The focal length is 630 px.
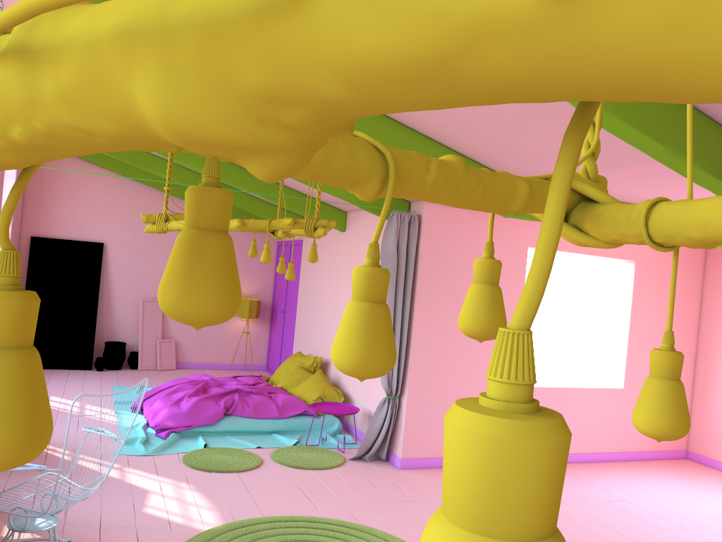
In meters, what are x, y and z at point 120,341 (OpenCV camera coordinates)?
(-4.35, 1.14, 11.30)

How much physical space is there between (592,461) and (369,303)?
25.5ft

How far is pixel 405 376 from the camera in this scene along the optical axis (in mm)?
6868

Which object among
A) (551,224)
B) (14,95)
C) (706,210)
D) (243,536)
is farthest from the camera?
(243,536)

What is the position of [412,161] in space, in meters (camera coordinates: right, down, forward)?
(0.08, -0.19, 1.01)

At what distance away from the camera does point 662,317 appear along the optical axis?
8.18 m

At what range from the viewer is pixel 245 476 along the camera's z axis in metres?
6.09

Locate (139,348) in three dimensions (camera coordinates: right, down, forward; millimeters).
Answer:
(-3963, 1251, 11174)

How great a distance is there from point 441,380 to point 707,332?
13.1ft

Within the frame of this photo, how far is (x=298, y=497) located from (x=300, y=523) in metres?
0.72

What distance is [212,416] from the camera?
24.3 ft

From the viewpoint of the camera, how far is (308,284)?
33.8ft

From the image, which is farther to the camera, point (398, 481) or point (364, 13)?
point (398, 481)

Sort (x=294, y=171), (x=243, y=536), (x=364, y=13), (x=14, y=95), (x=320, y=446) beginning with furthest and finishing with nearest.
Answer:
(x=320, y=446)
(x=243, y=536)
(x=14, y=95)
(x=294, y=171)
(x=364, y=13)

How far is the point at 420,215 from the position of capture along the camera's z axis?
22.5 feet

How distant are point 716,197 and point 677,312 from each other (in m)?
8.13

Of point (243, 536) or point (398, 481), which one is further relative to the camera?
point (398, 481)

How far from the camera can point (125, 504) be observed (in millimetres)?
5152

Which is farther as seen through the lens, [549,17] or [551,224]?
[551,224]

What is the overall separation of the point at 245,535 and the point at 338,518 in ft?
2.98

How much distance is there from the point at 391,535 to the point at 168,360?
7572 millimetres

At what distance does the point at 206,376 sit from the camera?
869cm

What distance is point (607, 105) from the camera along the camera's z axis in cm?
294
